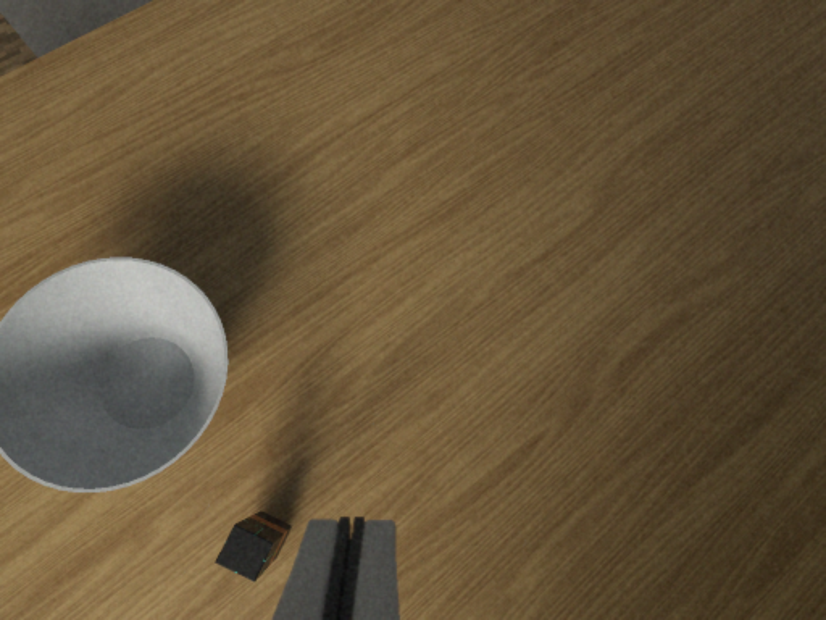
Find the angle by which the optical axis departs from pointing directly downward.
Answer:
around 16 deg
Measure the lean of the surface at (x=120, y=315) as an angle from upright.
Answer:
around 31 deg
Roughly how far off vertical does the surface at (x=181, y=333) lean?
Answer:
around 31 deg
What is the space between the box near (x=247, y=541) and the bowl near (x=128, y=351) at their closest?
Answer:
around 2.0 inches
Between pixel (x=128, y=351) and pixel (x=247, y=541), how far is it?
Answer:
around 7.1 inches
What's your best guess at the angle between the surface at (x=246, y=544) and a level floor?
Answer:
around 0 deg
